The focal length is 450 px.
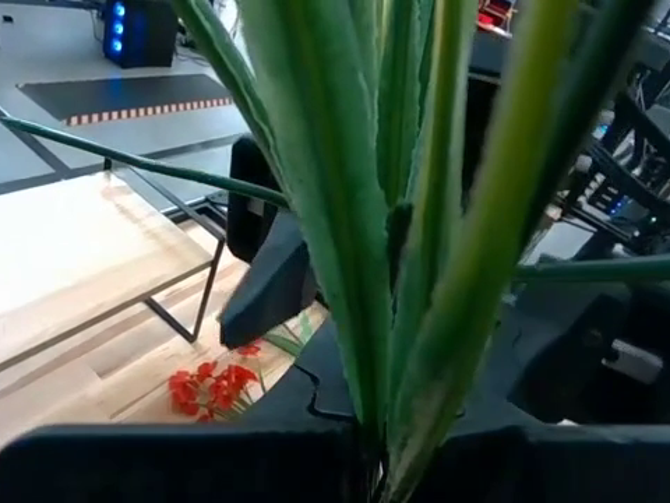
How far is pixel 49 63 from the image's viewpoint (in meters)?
2.963

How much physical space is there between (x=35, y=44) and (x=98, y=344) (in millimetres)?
3506

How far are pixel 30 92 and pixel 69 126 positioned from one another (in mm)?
420

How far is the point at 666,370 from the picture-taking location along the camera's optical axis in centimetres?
15.0

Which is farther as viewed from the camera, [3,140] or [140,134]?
[140,134]

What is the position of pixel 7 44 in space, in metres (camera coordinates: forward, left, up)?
(2.959, 2.194, 1.390)

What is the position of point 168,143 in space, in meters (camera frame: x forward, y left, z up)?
(2.695, 1.005, 0.651)

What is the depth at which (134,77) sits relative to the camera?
3.239m

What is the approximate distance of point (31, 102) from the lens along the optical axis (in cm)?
252.4

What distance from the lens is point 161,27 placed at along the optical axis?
3.261m

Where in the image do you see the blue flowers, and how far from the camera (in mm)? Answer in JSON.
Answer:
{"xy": [381, 418], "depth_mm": 67}

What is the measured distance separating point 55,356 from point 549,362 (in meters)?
0.543

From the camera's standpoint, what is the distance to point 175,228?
529 millimetres

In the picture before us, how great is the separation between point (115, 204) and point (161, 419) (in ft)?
0.831

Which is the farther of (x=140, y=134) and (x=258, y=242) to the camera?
(x=140, y=134)

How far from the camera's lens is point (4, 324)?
1.182 ft

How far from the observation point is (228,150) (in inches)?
113.26

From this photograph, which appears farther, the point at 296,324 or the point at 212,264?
the point at 296,324
